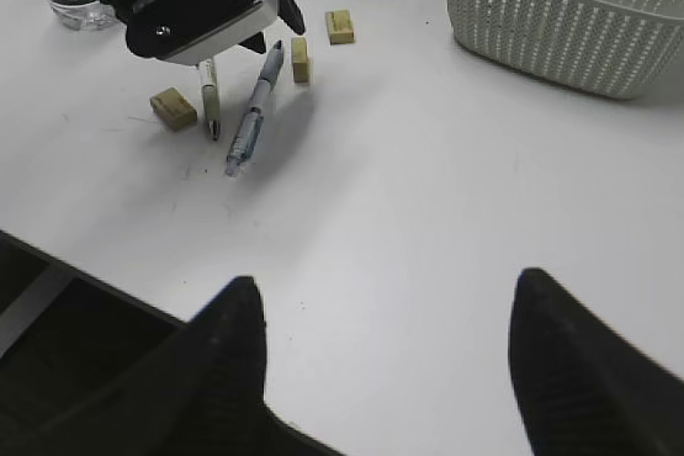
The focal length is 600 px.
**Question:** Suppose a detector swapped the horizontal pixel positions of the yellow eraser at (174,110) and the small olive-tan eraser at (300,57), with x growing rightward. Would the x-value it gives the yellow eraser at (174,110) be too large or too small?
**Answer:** Too large

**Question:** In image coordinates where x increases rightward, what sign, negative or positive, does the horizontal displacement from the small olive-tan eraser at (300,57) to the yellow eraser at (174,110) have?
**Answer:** Negative

